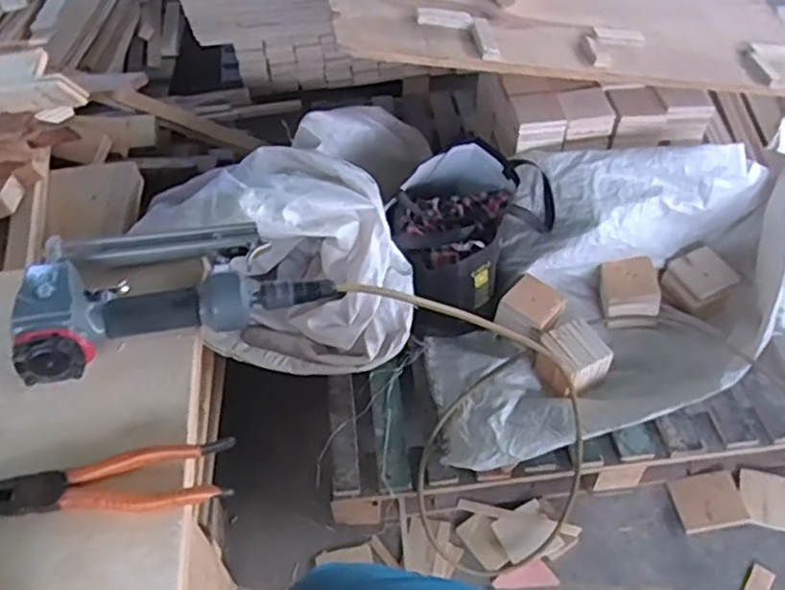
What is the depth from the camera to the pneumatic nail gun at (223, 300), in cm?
63.4
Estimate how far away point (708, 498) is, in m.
1.14
